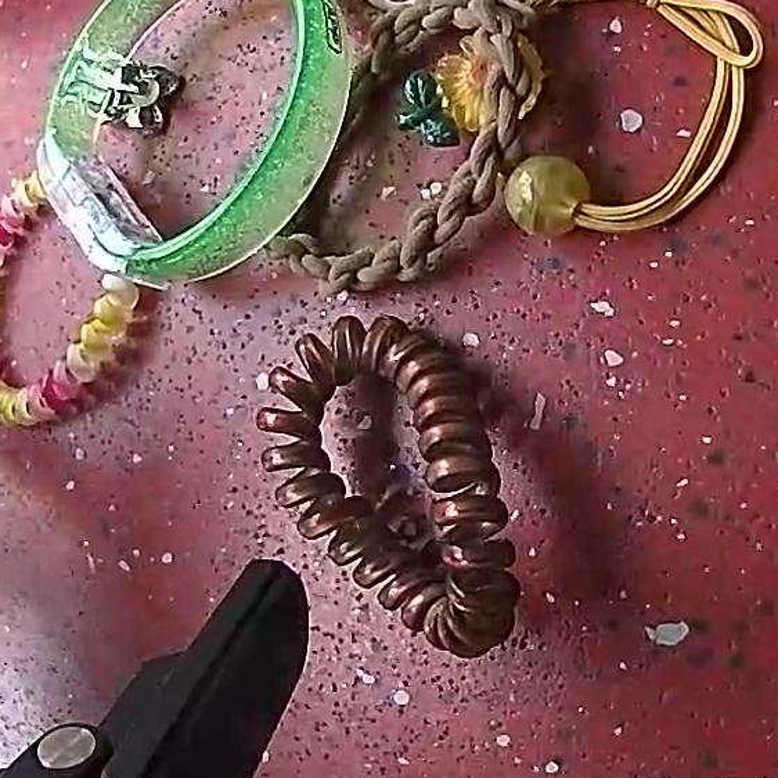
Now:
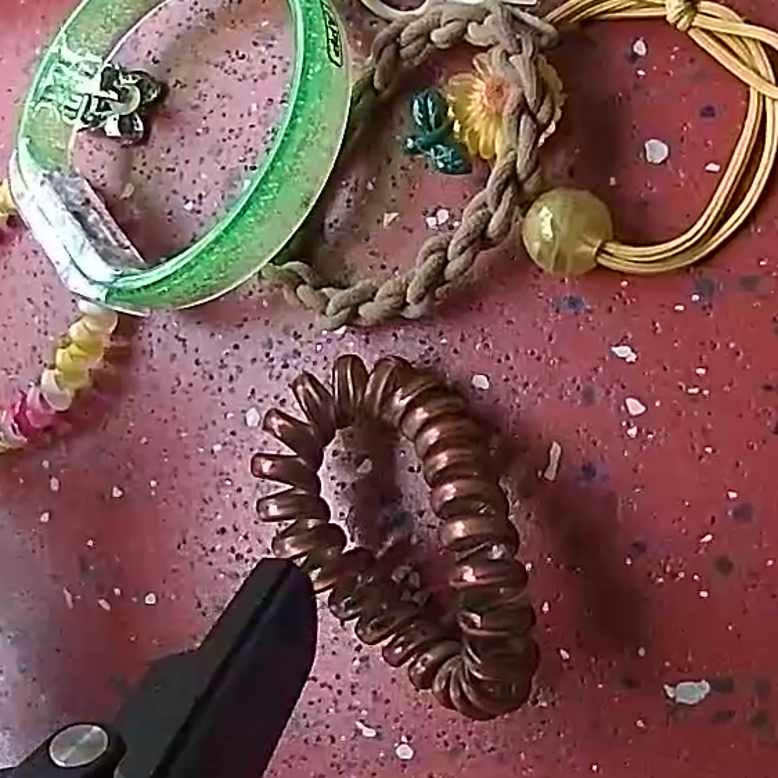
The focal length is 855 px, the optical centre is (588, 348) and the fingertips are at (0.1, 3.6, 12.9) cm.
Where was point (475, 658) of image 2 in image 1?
[459, 592]
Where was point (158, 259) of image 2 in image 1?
[173, 234]
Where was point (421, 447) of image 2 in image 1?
[413, 399]
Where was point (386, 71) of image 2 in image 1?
[382, 56]
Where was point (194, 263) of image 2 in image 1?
[205, 236]
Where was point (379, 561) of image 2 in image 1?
[377, 511]
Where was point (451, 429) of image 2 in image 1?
[440, 380]
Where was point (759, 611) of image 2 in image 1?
[734, 553]
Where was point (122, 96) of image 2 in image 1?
[142, 89]
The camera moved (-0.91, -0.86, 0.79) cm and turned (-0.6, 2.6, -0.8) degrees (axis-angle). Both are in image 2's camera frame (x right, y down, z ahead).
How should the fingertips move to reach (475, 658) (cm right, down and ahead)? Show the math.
Same point in image 1: (459, 592)
Lens distortion: too large to triangulate
Depth by eye ≈ 11.9 cm
Right of the camera ≈ -1.7 cm
Down from the camera ≈ 4.5 cm
From the fingertips = (right, down, depth) - fingertips = (-1.7, 4.5, 11.9) - (0.1, 3.6, 12.9) = (-1.8, 0.9, -1.0) cm
Between the fingers? yes
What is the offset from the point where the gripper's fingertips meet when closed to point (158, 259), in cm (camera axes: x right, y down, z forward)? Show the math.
Same point in image 1: (173, 234)
Lens distortion: noticeable, but triangulation still works here
Without the rotation = (173, 234) rotated by (0.6, -2.6, 0.8) degrees = (125, 216)
Parallax in y = 216 - 259 = -43 px
Pixels from centre = 216 - 348 = -132 px
Depth = (focal length · move down - pixels from centre · move ahead) / parallax = (855 · (-0.86) - (-132) · 0.79) / (-43) = (-735.3 - (-104.28)) / (-43) = -631.02 / (-43) = 14.7 cm
Right of the camera ≈ -8.2 cm
Down from the camera ≈ -1.7 cm
From the fingertips = (right, down, depth) - fingertips = (-8.2, -1.7, 14.7) - (0.1, 3.6, 12.9) = (-8.3, -5.3, 1.8) cm
Between the fingers? no
